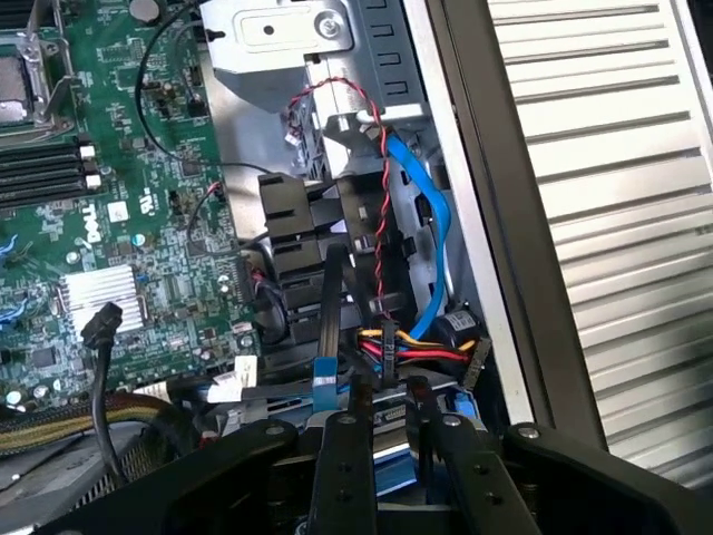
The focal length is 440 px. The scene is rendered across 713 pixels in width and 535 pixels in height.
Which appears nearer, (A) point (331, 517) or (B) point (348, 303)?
(A) point (331, 517)

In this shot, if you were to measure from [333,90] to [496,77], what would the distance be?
0.324 feet

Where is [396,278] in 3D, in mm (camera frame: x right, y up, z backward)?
(23, -3, -254)

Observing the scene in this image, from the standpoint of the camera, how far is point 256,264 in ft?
1.064

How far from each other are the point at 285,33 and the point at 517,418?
0.801 feet

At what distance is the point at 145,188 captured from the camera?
0.312 m

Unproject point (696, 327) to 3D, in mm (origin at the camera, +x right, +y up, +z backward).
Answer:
(337, -54, -429)

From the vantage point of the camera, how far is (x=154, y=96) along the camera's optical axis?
12.55 inches

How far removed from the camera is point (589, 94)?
0.418 meters

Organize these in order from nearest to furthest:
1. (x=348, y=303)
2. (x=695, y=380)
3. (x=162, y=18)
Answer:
(x=348, y=303) < (x=162, y=18) < (x=695, y=380)

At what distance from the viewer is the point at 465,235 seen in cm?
19.4

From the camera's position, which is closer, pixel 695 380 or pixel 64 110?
pixel 64 110

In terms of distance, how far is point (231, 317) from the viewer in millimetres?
315

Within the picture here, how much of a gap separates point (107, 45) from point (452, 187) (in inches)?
11.28

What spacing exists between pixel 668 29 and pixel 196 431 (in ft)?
1.888

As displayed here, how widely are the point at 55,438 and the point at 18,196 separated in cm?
17.3

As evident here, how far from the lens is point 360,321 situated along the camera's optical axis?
245mm

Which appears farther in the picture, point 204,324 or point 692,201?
point 692,201

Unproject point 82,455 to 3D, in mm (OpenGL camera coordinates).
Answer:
(-156, -104, -247)

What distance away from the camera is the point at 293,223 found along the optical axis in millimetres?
255

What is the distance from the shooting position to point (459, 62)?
0.663 ft

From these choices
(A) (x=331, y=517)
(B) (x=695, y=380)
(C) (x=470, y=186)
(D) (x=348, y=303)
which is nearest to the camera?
(A) (x=331, y=517)

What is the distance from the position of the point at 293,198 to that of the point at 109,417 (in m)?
0.151
